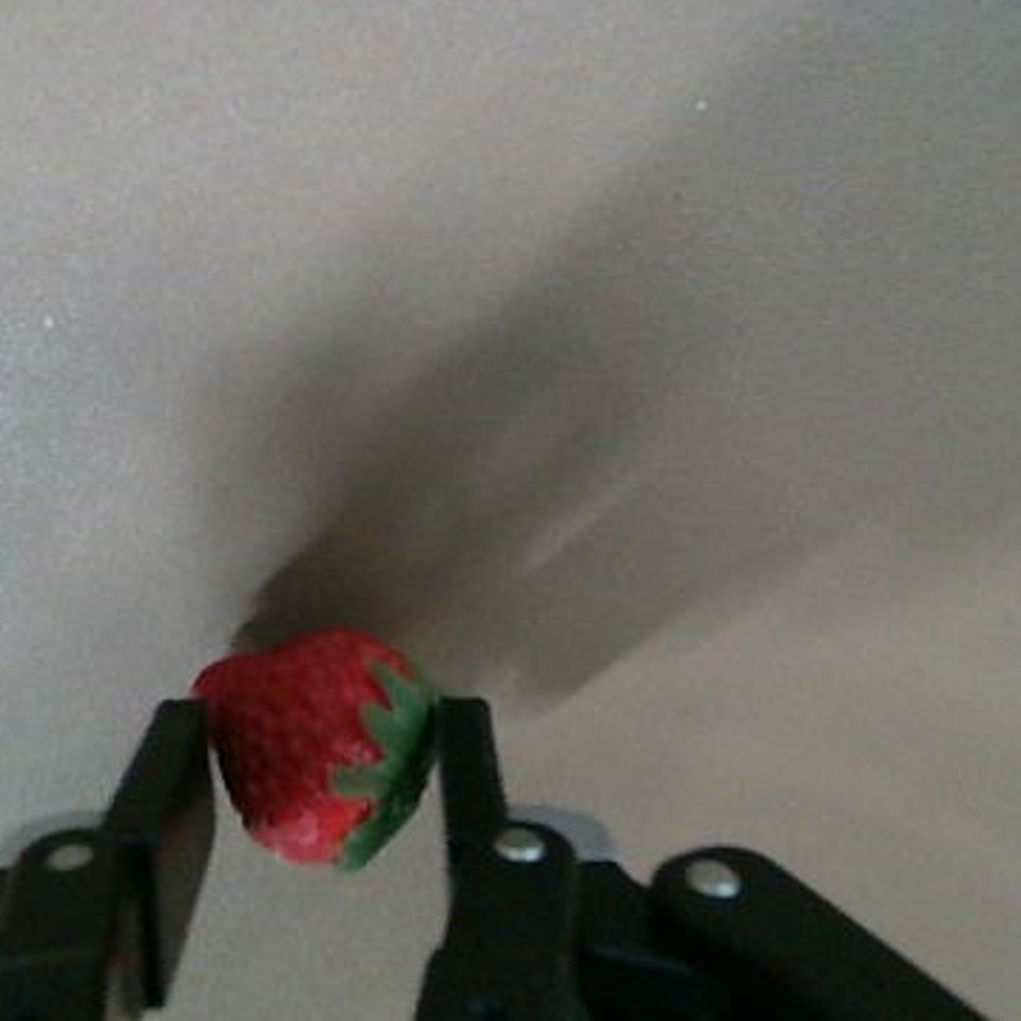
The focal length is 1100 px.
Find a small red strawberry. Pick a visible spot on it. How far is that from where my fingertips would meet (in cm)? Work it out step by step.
Where the fingertips would meet: pixel (324, 752), depth ≈ 16.4 cm
Small red strawberry: pixel (322, 718), depth ≈ 14.3 cm
Forward = object depth - fingertip depth = 14.3 - 16.4 = -2.1 cm
Right of the fingertips ≈ 0.1 cm
Down from the fingertips ≈ -1.2 cm
Distance = √(forward² + right² + down²) = √((-2.1)² + 0.1² + (-1.2)²) = 2.4 cm
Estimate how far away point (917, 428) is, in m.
0.158
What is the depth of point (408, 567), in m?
0.165
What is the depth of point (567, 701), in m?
0.171
